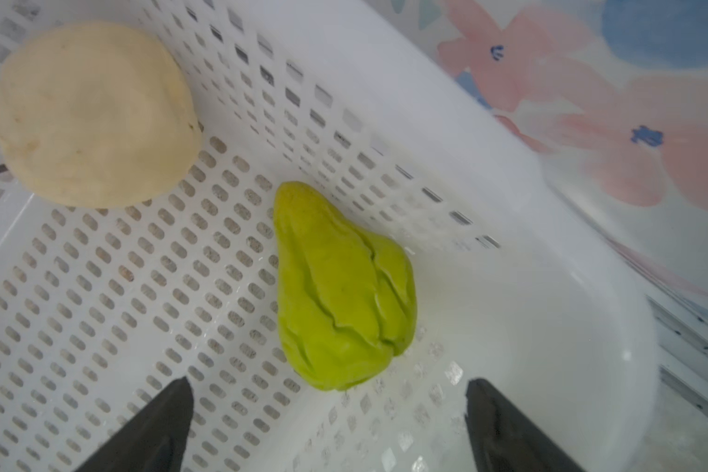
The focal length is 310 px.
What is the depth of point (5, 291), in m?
0.181
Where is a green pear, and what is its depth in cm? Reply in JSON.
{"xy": [342, 287], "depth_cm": 12.5}
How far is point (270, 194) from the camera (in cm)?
18.1
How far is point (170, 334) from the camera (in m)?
0.184
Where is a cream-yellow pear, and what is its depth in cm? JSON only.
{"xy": [95, 113], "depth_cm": 11.8}
